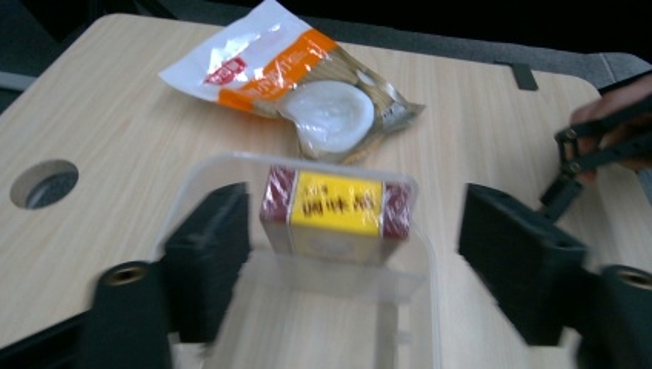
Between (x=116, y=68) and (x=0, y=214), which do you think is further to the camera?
(x=116, y=68)

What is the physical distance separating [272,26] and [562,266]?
35.4 centimetres

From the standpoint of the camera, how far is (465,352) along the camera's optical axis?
0.222 metres

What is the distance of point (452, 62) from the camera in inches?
15.69

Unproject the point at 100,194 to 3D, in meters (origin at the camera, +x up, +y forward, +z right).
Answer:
(-0.008, 0.277, -0.188)

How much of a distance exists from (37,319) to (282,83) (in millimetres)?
259

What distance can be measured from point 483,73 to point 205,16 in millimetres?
1382

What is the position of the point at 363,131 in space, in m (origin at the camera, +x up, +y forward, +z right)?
(0.047, 0.295, 0.033)

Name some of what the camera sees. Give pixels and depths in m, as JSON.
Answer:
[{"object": "yellow box", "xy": [334, 212], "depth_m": 0.140}]

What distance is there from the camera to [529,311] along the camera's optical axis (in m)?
0.071

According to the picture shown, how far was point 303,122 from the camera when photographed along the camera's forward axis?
277mm

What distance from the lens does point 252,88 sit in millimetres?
317

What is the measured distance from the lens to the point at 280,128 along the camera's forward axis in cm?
32.6

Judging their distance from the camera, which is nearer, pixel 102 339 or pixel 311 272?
pixel 102 339

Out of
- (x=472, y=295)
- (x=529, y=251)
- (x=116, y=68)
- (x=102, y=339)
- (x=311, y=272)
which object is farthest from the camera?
(x=116, y=68)

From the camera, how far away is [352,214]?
13.9cm

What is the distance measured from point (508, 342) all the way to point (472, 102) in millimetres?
240

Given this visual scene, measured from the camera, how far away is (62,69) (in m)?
0.358
